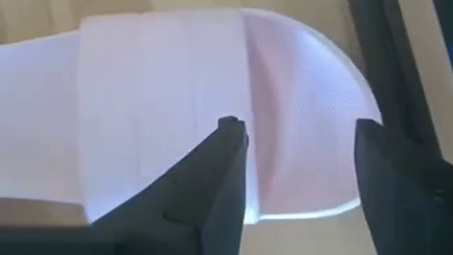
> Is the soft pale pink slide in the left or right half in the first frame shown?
Left
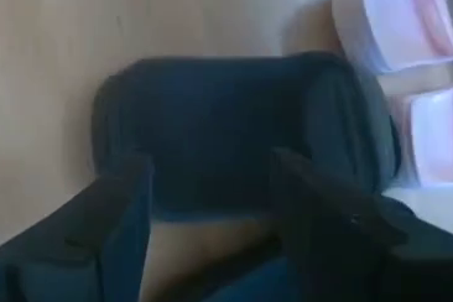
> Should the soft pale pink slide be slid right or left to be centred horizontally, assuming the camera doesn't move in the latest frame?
Left
